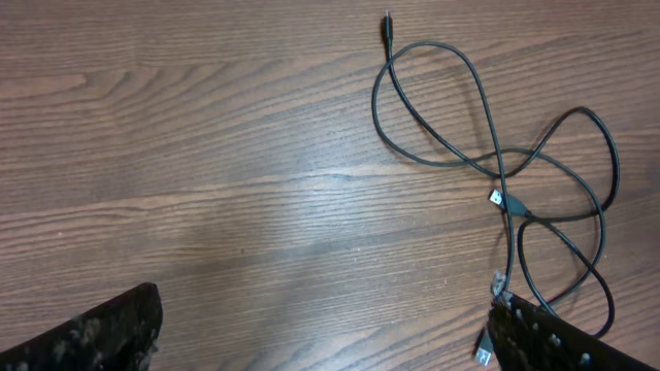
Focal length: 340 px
[INFO] depth reading for pixel [169, 24]: 32.9 cm
[INFO] pixel [188, 89] camera depth: 32.5 cm
[INFO] depth at pixel [235, 220]: 32.1 cm
[INFO] pixel [231, 281] depth: 31.5 cm
[INFO] pixel [228, 226] z-depth: 31.9 cm
[INFO] depth reading for pixel [339, 167]: 34.0 cm
